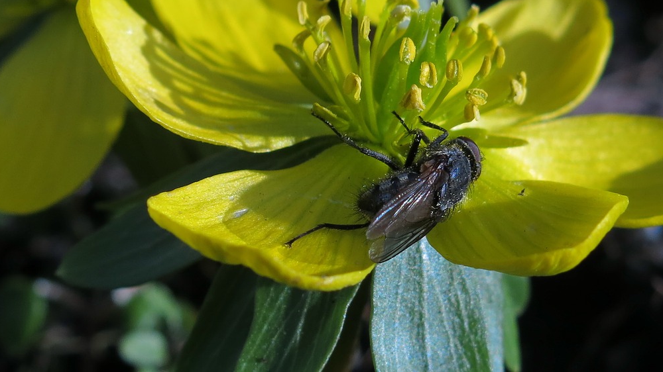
The picture puts the yellow petal at pixel (636, 163) at a depth of 2.8 inches.
